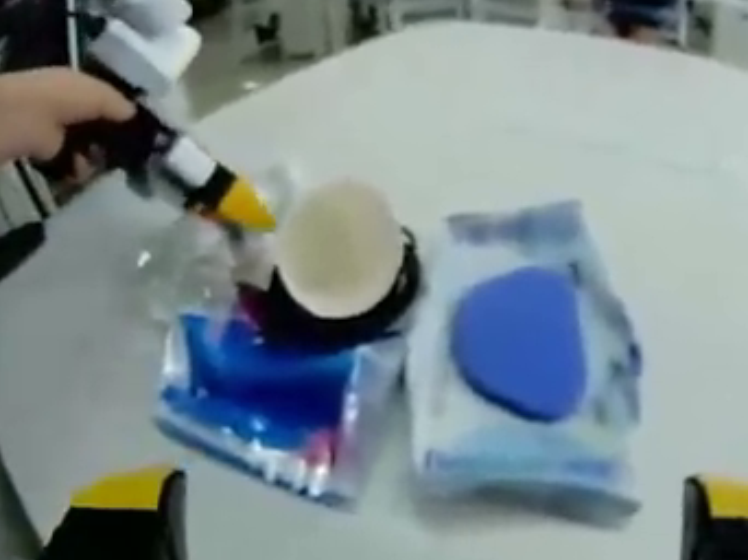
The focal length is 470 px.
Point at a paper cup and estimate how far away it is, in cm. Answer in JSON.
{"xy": [342, 243], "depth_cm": 25.1}
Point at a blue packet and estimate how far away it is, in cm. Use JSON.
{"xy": [569, 464], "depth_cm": 18.8}
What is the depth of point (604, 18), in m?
2.232
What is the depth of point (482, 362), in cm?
24.3
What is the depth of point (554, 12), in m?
2.177
